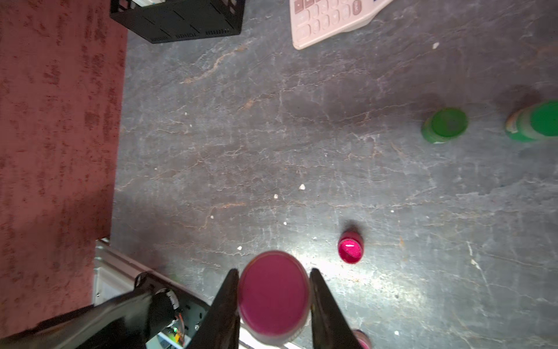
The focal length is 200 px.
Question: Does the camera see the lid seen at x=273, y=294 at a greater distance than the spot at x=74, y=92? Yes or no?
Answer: No

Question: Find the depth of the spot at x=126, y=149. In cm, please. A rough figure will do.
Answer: It's roughly 50 cm from the lens.

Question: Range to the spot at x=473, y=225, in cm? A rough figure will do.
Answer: Roughly 23 cm from the viewpoint.

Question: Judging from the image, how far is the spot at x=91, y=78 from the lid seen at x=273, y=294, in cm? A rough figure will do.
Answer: About 68 cm apart.

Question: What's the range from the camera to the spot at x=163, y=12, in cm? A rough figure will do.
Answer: Somewhere near 34 cm.

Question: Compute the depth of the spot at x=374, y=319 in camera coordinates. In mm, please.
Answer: The depth is 267 mm.

